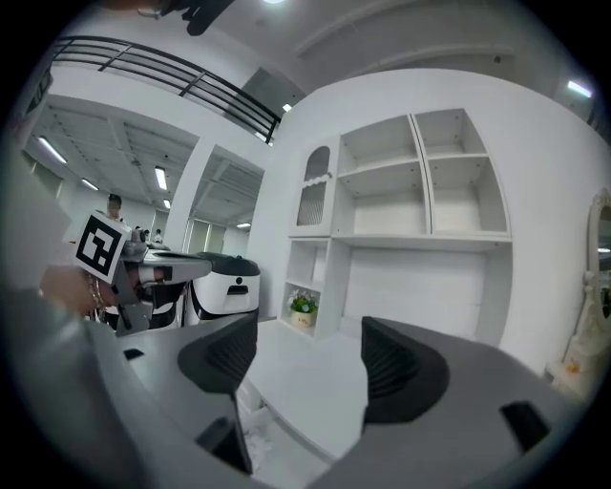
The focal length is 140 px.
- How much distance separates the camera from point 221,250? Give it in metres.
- 6.401 metres
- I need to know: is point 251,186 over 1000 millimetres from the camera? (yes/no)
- Yes
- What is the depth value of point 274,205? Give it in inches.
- 59.6 inches
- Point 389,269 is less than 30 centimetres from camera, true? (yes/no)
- No
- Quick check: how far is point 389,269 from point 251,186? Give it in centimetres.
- 294.3 centimetres
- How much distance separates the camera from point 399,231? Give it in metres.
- 0.672 metres
